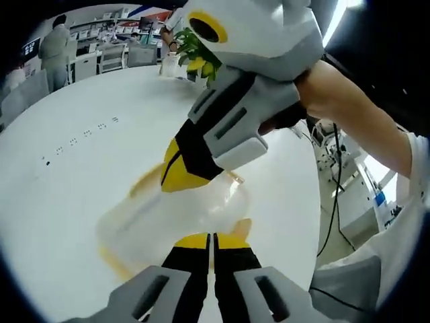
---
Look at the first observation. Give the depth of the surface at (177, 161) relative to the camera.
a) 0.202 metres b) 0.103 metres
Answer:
b) 0.103 metres
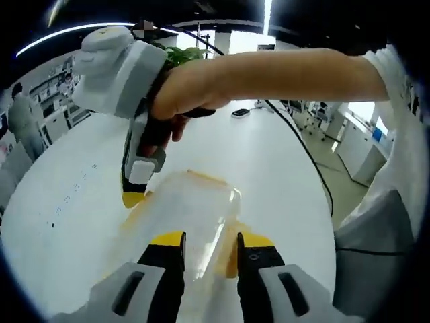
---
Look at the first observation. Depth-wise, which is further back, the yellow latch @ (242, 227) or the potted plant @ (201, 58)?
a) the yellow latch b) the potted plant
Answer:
b) the potted plant
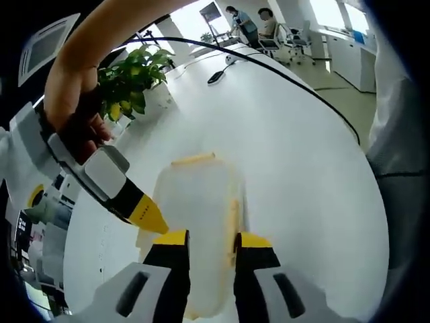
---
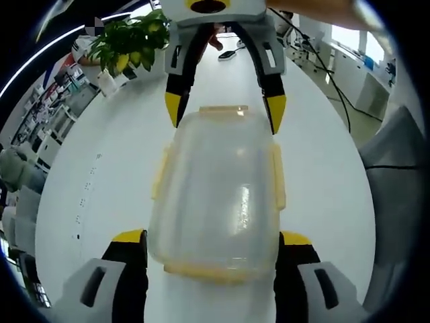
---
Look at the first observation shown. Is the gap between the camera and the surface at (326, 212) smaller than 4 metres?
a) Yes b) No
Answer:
a) Yes
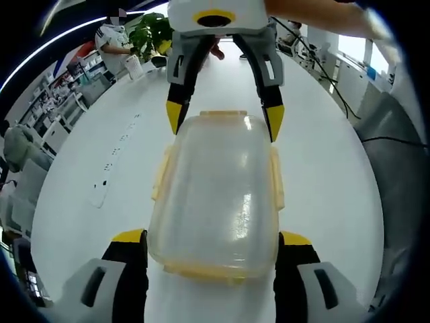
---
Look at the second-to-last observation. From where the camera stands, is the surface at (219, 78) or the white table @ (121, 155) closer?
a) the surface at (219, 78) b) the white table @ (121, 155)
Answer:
b) the white table @ (121, 155)
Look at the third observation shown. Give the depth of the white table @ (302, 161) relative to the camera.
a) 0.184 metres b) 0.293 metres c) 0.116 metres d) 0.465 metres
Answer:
a) 0.184 metres
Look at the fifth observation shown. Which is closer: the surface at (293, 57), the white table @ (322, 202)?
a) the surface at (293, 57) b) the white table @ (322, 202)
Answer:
b) the white table @ (322, 202)
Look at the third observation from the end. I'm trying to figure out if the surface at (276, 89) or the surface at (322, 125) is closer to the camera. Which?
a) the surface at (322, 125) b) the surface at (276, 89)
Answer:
a) the surface at (322, 125)
